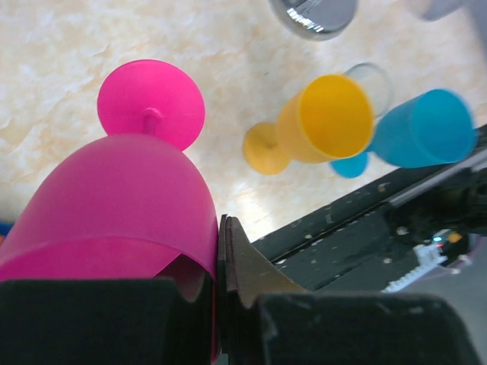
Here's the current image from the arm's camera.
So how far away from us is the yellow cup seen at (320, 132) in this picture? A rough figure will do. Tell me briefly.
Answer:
Roughly 34 centimetres from the viewpoint.
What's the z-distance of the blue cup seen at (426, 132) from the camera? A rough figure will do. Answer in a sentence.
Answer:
That's 38 centimetres.
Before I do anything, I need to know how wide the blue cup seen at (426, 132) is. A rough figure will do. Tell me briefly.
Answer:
Maybe 7 centimetres.
